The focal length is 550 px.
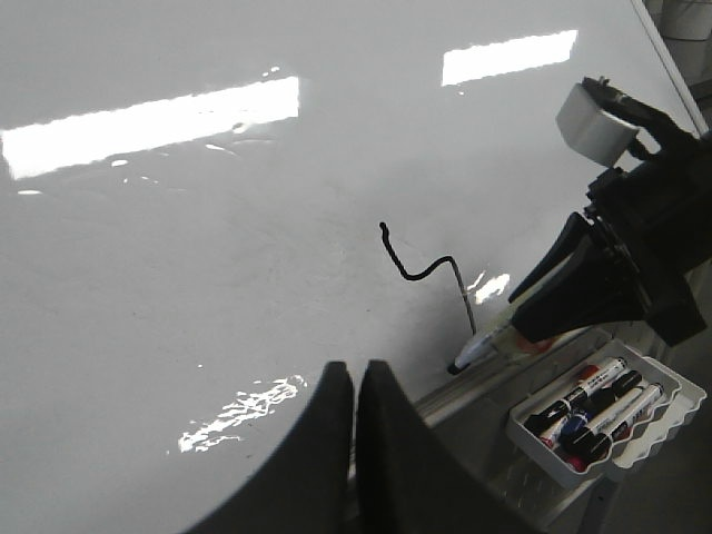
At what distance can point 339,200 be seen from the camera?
14.71 inches

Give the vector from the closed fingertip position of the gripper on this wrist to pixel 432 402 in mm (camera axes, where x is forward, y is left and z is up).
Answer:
(245, -50, -70)

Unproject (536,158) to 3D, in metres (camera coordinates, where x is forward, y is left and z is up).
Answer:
(0.485, -0.158, 0.076)

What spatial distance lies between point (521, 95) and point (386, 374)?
0.448 m

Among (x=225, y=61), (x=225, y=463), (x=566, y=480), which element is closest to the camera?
(x=225, y=463)

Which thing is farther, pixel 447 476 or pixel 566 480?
pixel 566 480

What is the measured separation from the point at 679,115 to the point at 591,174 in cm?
20.2

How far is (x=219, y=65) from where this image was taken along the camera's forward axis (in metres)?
0.357

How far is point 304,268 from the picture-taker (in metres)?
0.347

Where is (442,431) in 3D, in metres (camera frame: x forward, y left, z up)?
(0.368, -0.057, -0.124)

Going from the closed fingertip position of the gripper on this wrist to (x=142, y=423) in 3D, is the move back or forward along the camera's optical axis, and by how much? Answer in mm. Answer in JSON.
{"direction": "forward", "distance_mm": 164}

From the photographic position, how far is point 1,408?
255 millimetres

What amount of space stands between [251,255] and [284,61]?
0.144m

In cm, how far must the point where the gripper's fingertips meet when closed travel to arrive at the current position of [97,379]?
20.8

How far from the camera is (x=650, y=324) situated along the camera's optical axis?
0.261m

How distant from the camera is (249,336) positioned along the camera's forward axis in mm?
318

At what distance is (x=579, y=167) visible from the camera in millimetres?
509

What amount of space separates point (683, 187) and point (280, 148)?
0.766 ft

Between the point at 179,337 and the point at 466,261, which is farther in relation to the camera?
the point at 466,261

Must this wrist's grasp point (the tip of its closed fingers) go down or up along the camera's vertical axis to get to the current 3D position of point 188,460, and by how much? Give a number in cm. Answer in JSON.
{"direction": "down", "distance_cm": 7.8}

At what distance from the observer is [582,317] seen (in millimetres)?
324

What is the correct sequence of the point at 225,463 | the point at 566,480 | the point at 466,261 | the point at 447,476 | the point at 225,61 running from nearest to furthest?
the point at 447,476 → the point at 225,463 → the point at 225,61 → the point at 466,261 → the point at 566,480

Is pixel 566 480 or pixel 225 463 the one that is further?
pixel 566 480

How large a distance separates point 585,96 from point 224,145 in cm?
20.8

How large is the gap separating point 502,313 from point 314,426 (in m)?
0.294

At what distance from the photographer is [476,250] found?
0.422 meters

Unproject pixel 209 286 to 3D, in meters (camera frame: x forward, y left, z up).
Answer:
(0.315, 0.084, -0.024)
